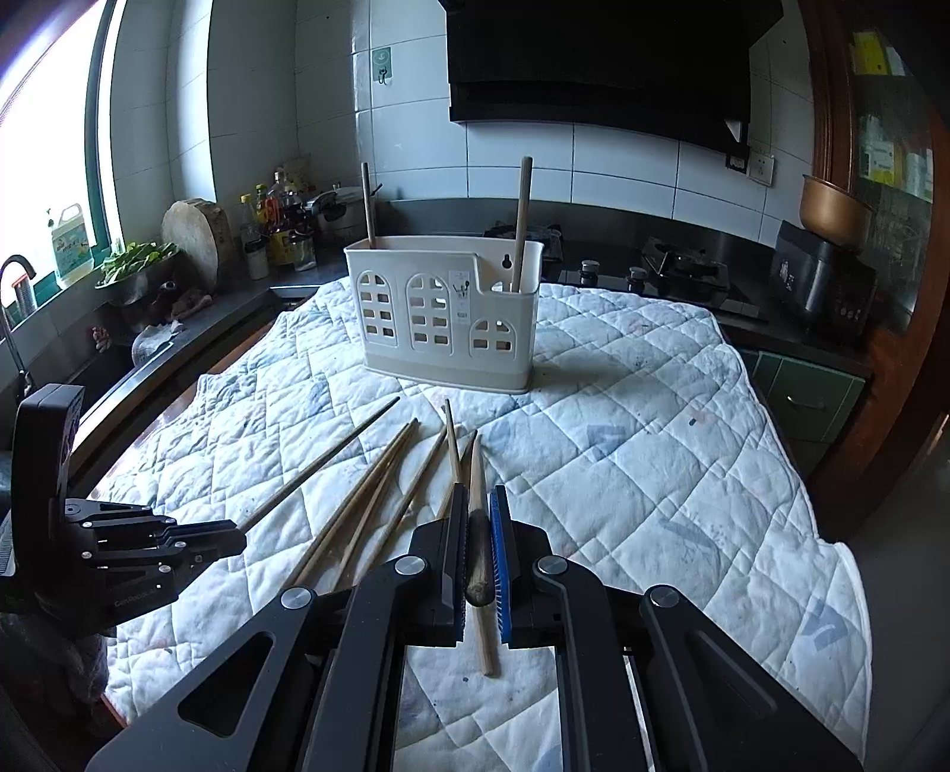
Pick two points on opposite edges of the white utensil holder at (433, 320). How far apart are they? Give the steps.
Real size ~ 15.9 cm
Edges: (431, 382), (444, 236)
Size in pixels = sqrt((444 - 431)**2 + (382 - 236)**2) = 147 px
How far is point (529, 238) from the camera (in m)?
0.843
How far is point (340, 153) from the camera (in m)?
1.024
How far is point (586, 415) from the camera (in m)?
0.346
